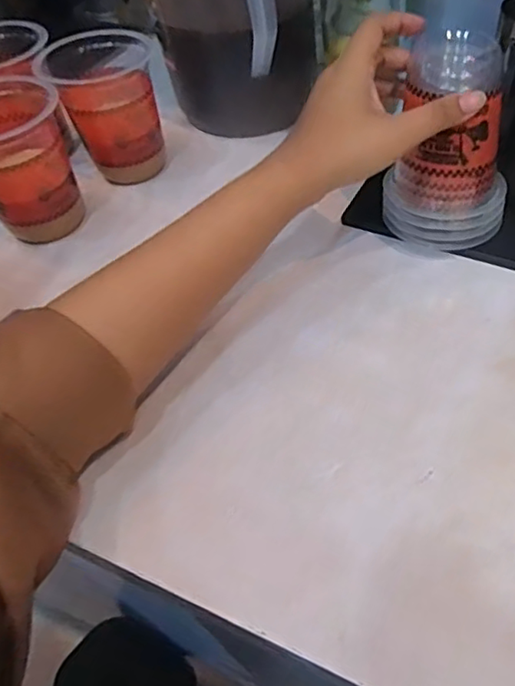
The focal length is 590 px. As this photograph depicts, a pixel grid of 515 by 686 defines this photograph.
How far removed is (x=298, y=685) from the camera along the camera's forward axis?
3.488 ft

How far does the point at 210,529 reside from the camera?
0.33 metres

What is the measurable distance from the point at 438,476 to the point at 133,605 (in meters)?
0.57

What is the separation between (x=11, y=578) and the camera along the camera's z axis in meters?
0.29

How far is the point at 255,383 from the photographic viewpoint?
387 millimetres

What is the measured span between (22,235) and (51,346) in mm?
239

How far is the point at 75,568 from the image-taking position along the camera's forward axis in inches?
29.58

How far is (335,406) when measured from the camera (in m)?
0.37

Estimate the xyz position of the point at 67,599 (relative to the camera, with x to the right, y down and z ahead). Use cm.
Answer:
(-20.6, 28.8, 74.5)

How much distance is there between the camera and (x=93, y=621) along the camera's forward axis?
0.76 meters

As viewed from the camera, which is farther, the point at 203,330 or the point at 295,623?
the point at 203,330

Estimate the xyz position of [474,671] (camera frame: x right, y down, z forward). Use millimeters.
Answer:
(100, 149, 269)

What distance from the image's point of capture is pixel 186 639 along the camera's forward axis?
2.592 feet

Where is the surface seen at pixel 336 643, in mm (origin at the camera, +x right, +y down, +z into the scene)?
(39, 141, 290)

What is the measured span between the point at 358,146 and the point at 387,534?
221 millimetres

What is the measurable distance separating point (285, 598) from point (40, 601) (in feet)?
1.69

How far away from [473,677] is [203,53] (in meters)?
0.51

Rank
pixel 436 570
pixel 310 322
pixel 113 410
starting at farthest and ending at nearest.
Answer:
1. pixel 310 322
2. pixel 113 410
3. pixel 436 570

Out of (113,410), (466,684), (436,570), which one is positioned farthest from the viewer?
(113,410)

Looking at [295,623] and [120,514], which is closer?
[295,623]

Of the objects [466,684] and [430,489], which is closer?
[466,684]

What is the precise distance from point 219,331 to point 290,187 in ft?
0.40

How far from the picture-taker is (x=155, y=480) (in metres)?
0.36
